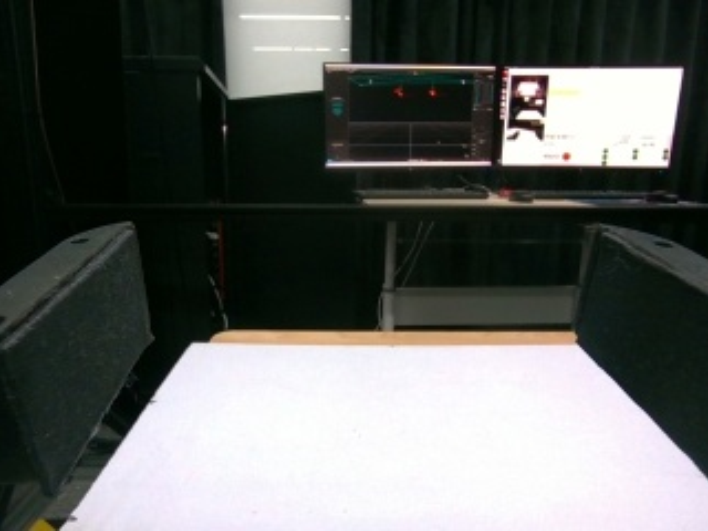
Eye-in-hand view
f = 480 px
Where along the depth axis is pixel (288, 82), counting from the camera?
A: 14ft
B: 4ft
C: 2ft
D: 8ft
D
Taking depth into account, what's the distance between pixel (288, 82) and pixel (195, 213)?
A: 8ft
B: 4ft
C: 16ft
B
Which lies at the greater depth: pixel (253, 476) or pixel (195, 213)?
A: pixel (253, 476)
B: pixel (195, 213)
B
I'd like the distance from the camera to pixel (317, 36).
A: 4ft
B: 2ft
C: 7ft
C
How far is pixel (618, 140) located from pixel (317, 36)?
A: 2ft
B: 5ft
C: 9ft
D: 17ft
B
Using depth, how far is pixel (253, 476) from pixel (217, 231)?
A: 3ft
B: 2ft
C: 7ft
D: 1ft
C
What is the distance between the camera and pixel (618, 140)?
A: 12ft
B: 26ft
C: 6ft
C
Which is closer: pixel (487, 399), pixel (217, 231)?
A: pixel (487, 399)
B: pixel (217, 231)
A
